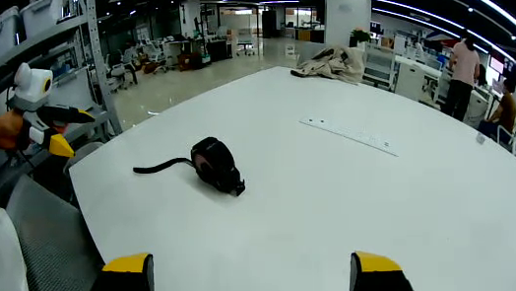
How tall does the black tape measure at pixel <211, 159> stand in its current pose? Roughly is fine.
Roughly 85 millimetres
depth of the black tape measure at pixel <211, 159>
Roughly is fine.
Roughly 341 millimetres
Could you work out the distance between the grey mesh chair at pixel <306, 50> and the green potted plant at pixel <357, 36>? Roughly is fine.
Roughly 2598 millimetres
